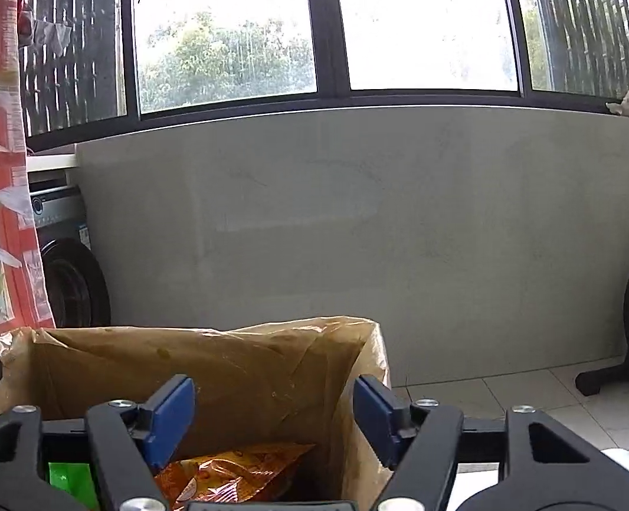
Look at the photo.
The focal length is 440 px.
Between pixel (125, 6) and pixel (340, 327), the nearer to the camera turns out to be pixel (340, 327).
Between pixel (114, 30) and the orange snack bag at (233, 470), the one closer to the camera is the orange snack bag at (233, 470).
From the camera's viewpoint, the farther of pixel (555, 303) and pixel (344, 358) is pixel (555, 303).
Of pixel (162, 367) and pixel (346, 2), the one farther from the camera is pixel (346, 2).
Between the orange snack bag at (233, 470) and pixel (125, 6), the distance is 1710 mm.
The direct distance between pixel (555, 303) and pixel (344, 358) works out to 1531 mm.
